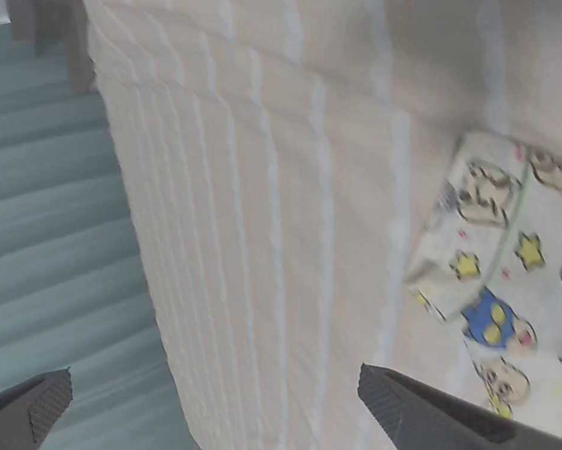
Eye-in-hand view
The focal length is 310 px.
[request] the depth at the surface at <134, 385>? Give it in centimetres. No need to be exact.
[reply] around 129 centimetres
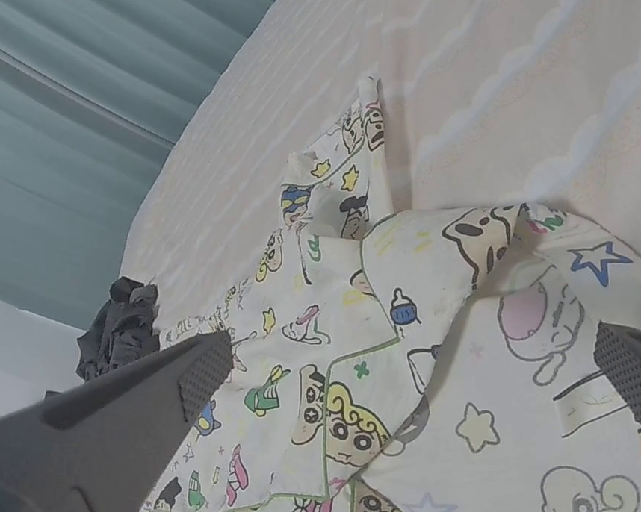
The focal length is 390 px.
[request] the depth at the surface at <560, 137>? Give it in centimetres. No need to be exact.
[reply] around 16 centimetres
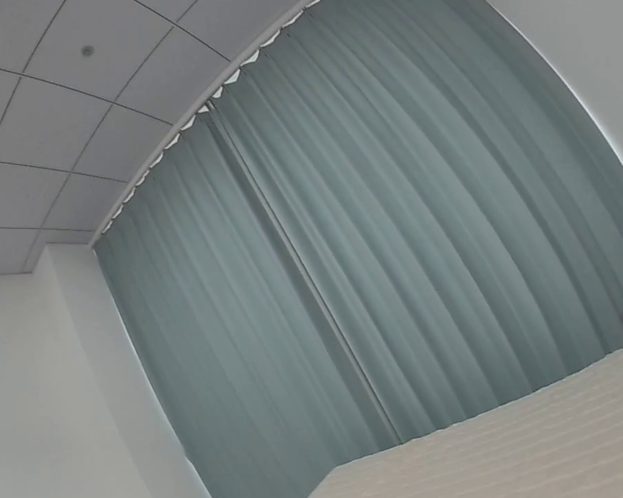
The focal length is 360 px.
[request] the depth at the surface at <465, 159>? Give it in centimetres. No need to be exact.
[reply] around 173 centimetres
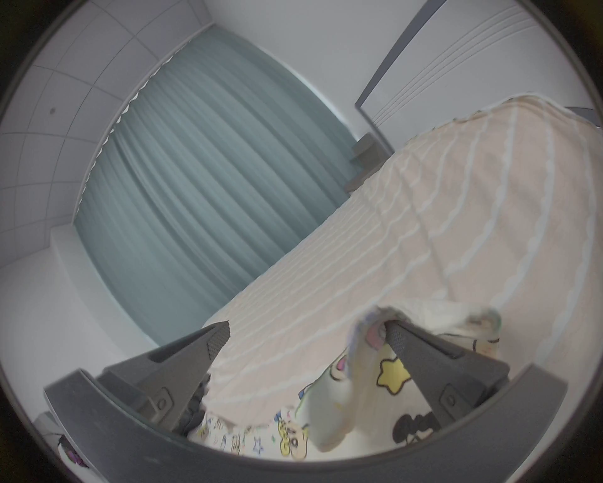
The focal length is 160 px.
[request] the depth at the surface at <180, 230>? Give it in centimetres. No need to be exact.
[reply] around 125 centimetres
